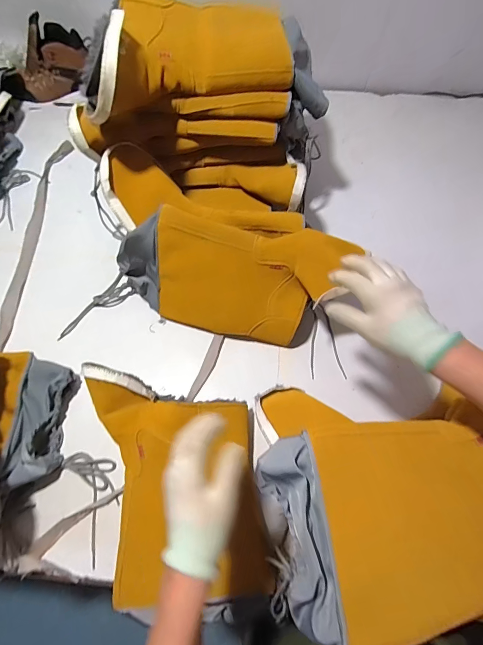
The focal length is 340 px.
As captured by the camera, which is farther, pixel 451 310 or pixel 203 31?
pixel 451 310

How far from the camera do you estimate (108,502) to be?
0.559 meters

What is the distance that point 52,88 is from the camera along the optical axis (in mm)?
951

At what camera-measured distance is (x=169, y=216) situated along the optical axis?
1.806ft

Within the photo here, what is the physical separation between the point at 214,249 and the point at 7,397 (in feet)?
1.411

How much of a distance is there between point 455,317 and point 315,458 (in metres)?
0.510

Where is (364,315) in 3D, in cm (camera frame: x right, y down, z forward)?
(13.9, -0.8, 38.6)

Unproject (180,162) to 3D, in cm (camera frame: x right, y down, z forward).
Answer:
(-11.9, -31.0, 66.6)

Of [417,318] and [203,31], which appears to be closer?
[417,318]

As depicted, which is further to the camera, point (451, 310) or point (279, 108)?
point (451, 310)

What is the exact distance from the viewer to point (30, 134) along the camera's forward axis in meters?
0.922

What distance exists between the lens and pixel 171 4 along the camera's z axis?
561 mm

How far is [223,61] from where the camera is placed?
0.549 meters

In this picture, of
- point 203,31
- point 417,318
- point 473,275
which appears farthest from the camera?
point 473,275

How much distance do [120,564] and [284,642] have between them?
0.248 meters

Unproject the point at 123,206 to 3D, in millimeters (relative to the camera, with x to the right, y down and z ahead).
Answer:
(-194, -191, 563)

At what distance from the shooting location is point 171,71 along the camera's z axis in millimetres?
541

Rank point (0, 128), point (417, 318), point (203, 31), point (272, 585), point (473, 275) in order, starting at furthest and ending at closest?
point (0, 128) > point (473, 275) > point (203, 31) > point (272, 585) > point (417, 318)

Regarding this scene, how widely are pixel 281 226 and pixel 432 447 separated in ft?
1.271

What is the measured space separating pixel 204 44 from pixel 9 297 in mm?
603

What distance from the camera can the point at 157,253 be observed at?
59.6 cm

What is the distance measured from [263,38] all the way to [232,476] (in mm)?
642

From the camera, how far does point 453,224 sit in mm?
700
